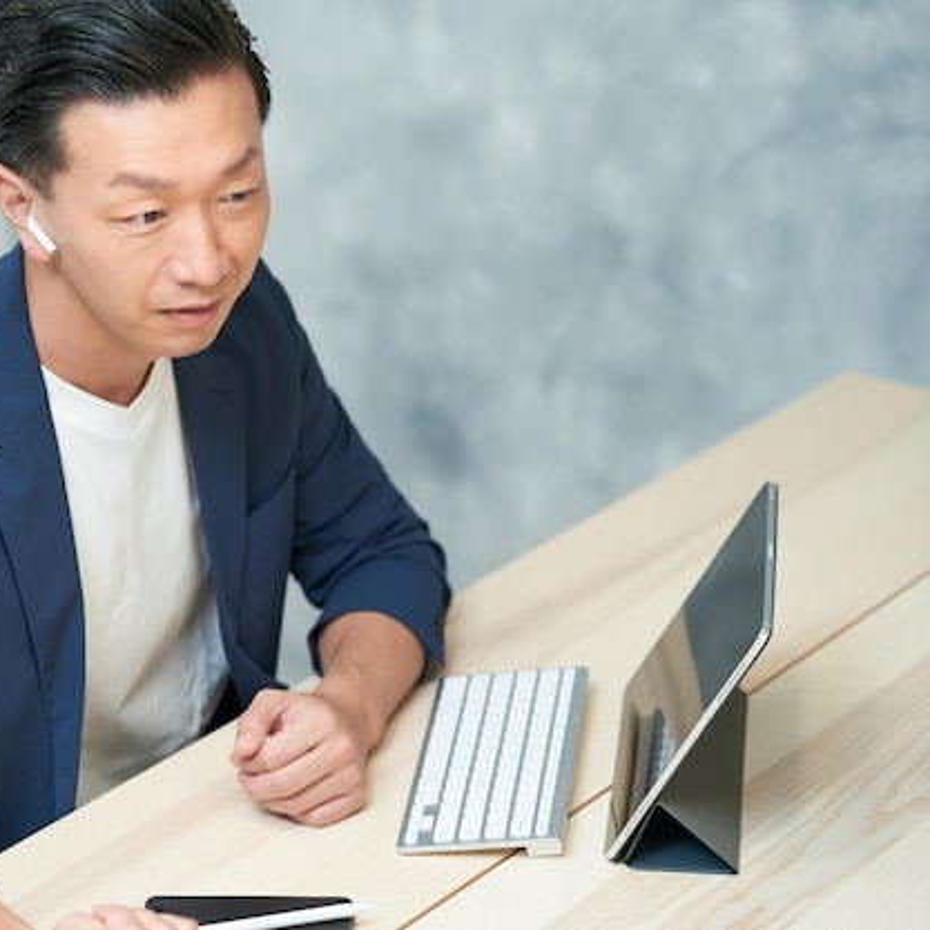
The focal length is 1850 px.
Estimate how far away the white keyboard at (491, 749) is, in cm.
151.3
